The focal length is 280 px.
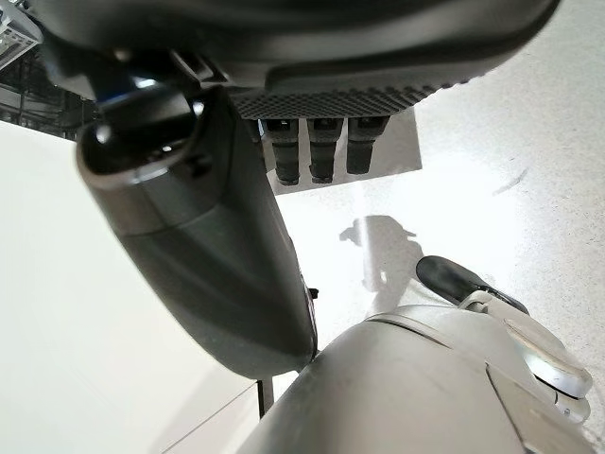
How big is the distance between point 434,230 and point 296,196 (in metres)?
0.313

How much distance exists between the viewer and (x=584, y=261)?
508mm

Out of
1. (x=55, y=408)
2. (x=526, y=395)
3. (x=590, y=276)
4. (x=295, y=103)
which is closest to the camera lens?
(x=295, y=103)

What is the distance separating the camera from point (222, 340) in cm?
7.4

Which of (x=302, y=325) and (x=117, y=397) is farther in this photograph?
(x=117, y=397)

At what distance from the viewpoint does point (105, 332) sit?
349mm

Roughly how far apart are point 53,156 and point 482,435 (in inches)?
17.71

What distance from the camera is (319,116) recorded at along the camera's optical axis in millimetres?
88

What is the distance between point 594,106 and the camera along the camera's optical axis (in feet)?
1.638

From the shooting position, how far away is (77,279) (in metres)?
0.332

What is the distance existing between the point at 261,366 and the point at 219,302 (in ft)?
0.097

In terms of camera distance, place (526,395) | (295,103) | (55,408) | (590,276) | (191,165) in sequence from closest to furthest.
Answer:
(191,165)
(295,103)
(526,395)
(55,408)
(590,276)

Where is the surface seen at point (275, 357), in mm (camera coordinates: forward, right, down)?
(82, -8, 34)

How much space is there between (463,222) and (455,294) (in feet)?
0.471

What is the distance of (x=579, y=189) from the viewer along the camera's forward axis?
1.668 feet

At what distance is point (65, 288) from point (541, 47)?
846mm

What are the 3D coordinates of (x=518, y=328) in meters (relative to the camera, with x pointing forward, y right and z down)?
(0.268, 0.204, 0.086)

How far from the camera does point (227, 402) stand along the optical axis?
1.702 ft

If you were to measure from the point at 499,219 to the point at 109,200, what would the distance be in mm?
647

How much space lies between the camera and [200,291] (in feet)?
0.207

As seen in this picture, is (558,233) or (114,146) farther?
(558,233)

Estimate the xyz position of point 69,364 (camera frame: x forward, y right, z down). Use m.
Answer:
(0.309, -0.253, 0.138)

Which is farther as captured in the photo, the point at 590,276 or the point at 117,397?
the point at 590,276
